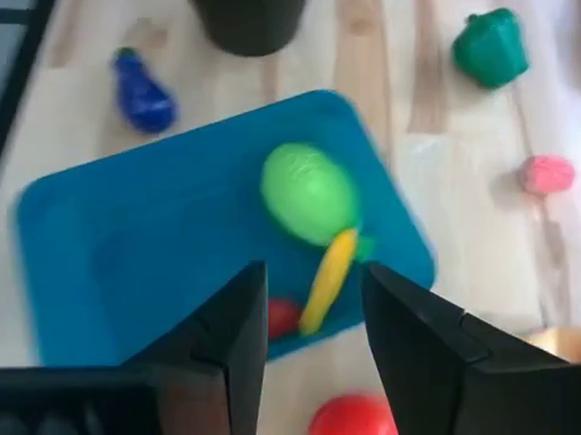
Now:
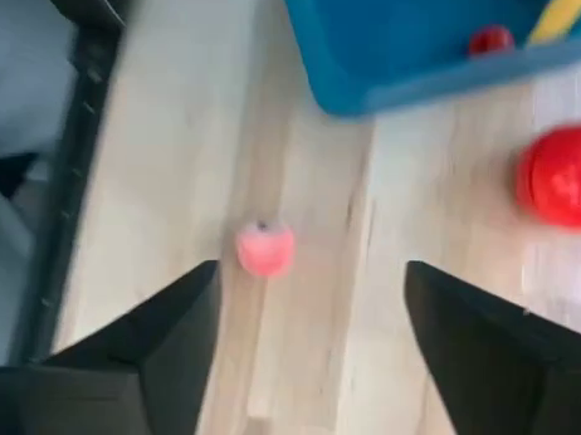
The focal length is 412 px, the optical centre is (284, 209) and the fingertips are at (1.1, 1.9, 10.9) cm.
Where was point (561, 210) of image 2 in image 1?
out of view
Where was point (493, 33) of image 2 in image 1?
[273, 310]
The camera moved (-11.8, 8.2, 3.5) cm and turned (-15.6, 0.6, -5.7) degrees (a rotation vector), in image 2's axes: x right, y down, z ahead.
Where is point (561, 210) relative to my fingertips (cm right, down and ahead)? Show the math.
Same point in image 1: out of view, so can't triangulate
Estimated depth ≈ 19.4 cm
Right of the camera ≈ 13.2 cm
Down from the camera ≈ 0.1 cm
From the fingertips = (right, down, depth) - fingertips = (13.2, 0.1, 19.4) - (1.1, 1.9, 10.9) = (12.1, -1.8, 8.5) cm
Between the fingers? no
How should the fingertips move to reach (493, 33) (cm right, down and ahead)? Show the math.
Same point in image 1: (273, 310)
Lens distortion: small
Corrected for the turn = (273, 310) rotated by (15.6, -0.6, 5.7) degrees = (265, 194)
Shift in x = 265 - 493 = -228 px
Pixels from centre = 265 - 284 = -19 px
Depth = (focal length * move right - pixels from centre * move ahead) / shift = (412 * (-11.8) - (-19) * 3.5) / (-228) = (-4861.6 - (-66.5)) / (-228) = -4795.1 / (-228) = 21.0 cm
Right of the camera ≈ 10.8 cm
Down from the camera ≈ -9.1 cm
From the fingertips = (right, down, depth) - fingertips = (10.8, -9.1, 21.0) - (1.1, 1.9, 10.9) = (9.7, -11.0, 10.1) cm
Between the fingers? no
